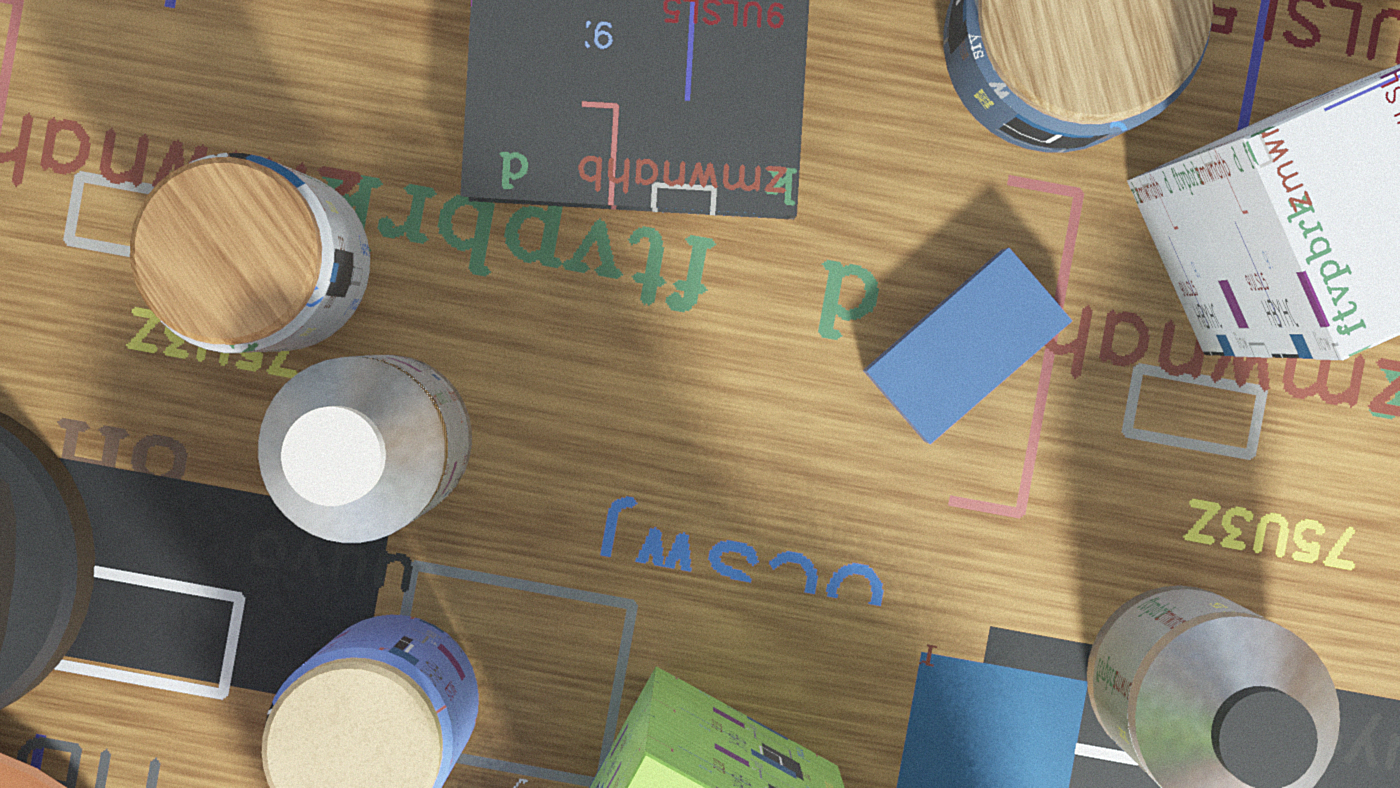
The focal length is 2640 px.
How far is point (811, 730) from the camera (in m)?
0.955
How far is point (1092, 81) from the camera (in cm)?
84.4
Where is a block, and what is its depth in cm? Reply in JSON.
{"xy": [967, 345], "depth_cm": 92.8}
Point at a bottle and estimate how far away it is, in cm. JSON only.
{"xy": [1212, 693], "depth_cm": 82.5}
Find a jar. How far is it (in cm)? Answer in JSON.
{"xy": [373, 710], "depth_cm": 82.9}
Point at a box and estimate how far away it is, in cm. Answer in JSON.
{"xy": [1288, 227], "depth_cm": 74.7}
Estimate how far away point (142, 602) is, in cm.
95.4
